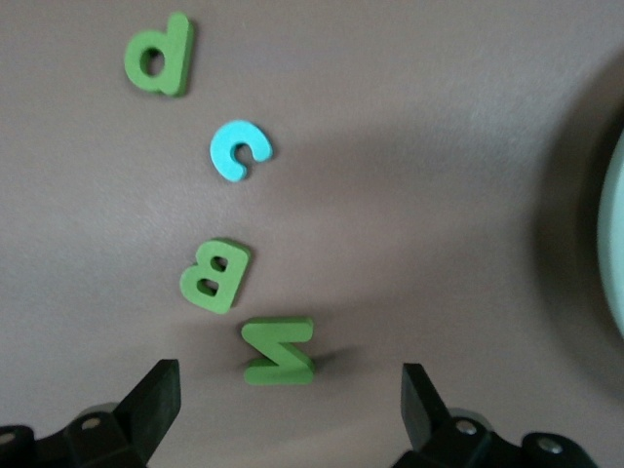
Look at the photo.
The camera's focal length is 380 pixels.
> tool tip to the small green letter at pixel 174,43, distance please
150 mm
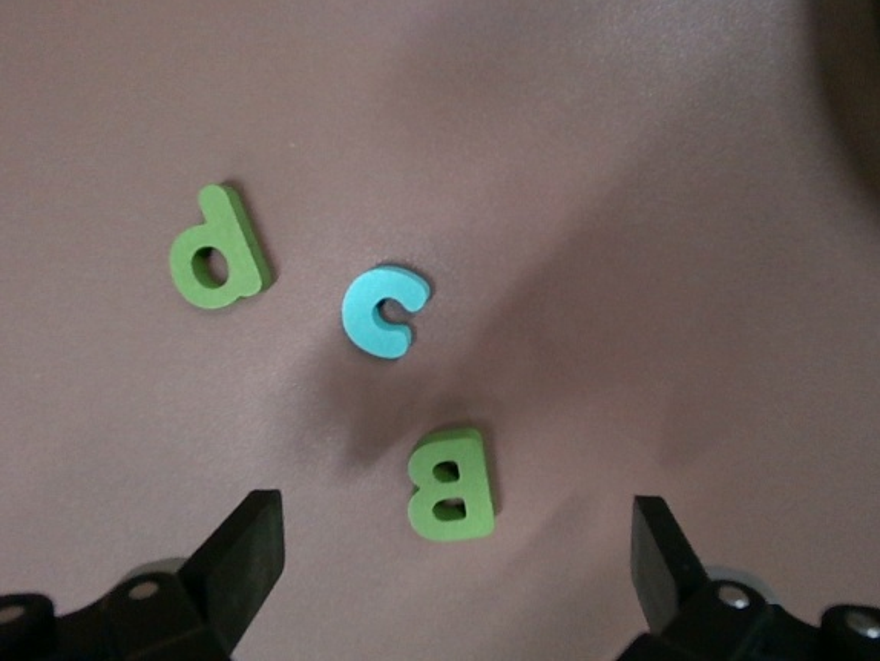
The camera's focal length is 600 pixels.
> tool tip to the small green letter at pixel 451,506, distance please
15 mm
